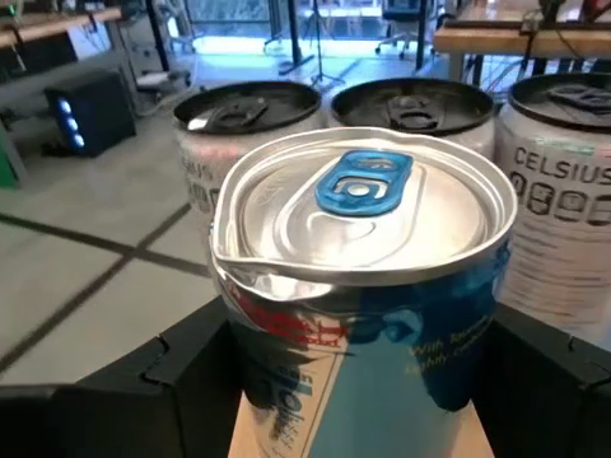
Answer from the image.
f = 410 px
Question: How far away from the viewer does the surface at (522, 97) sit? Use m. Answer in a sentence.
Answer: Seen from the camera, the surface at (522, 97) lies at a depth of 0.131 metres.

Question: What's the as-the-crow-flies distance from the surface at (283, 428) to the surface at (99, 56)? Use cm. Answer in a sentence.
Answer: The Euclidean distance from the surface at (283, 428) to the surface at (99, 56) measures 396.5 centimetres.

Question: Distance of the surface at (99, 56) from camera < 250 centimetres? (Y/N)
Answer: N

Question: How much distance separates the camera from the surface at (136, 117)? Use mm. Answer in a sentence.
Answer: The surface at (136, 117) has a depth from the camera of 3759 millimetres.

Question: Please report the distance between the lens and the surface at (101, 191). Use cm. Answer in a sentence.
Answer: In this image, the depth of the surface at (101, 191) is roughly 262.7 centimetres.

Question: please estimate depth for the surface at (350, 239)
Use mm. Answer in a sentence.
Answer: In this image, the depth of the surface at (350, 239) is roughly 67 millimetres.

